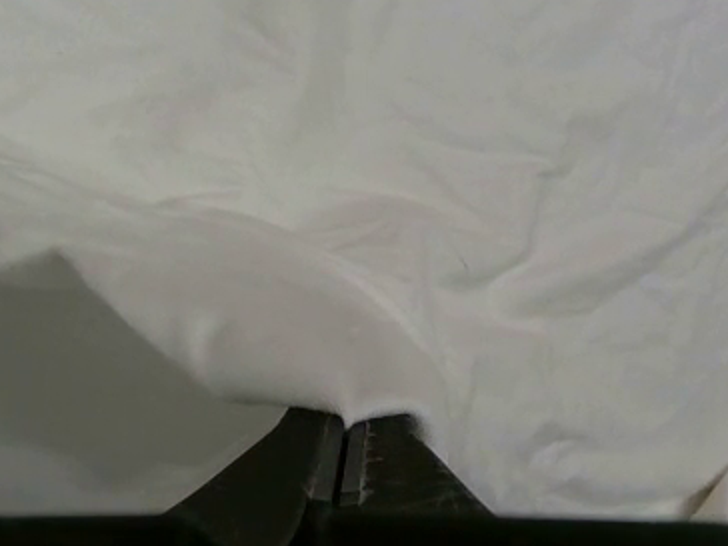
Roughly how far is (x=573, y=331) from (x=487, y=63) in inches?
5.36

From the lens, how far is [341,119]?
1.018 ft

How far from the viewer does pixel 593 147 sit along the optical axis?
1.245 feet

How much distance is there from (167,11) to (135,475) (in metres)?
0.164

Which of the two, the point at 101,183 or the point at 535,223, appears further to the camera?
the point at 535,223

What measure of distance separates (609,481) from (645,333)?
0.080m

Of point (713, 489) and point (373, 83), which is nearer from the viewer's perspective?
point (373, 83)

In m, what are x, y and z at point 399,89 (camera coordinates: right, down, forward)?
(0.015, -0.075, 0.322)

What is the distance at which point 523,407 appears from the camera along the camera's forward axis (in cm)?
37.2

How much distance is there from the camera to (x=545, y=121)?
36.2 cm

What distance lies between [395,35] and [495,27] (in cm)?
5.2

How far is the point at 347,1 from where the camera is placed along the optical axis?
1.005 feet

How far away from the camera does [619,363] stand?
1.324 feet

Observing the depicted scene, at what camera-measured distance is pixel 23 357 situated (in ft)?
0.853

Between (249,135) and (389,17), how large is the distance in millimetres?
77

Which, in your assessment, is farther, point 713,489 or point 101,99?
point 713,489

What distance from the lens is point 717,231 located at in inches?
17.05

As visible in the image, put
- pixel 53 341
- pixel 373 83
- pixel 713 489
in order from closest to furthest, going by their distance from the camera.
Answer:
pixel 53 341 → pixel 373 83 → pixel 713 489

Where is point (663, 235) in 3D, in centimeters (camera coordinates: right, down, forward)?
(15.8, -2.0, 41.0)

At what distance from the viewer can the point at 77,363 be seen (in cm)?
26.9

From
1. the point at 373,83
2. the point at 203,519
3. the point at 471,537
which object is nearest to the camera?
the point at 471,537

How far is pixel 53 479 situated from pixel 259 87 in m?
0.156

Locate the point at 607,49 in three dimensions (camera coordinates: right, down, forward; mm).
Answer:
(117, -108, 378)
